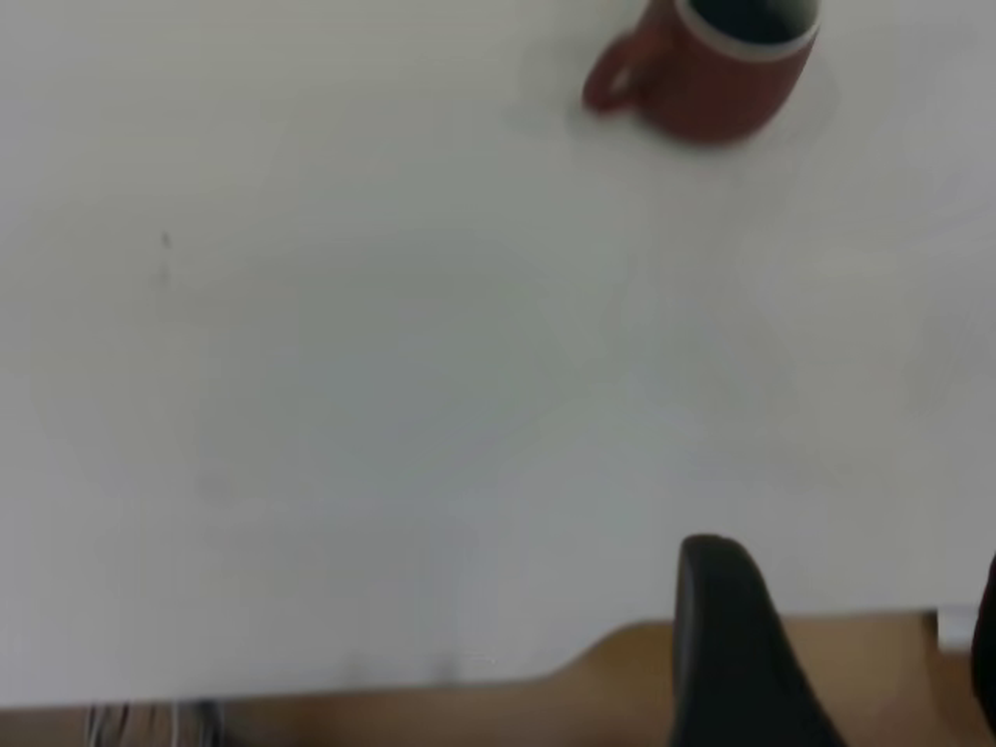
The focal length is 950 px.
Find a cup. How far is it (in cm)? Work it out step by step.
Position in the image: (716, 87)
Edge pixels: (590, 72), (802, 72)
Size in the image = 802 - 590 = 212 px
Actual size ≈ 10.7 cm
Depth = focal length * actual size / size in the image = 950 * 10.7 / 212 = 47.9 cm
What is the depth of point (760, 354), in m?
0.51
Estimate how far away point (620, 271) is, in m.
0.52
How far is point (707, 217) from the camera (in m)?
0.53
